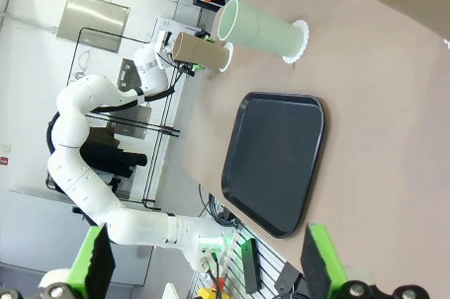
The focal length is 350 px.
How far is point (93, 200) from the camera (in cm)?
100.3
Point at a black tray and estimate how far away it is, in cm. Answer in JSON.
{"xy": [268, 176], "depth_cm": 70.3}
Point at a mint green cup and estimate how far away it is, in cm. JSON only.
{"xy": [250, 28], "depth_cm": 64.6}
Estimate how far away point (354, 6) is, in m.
0.54
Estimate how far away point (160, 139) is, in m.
4.73
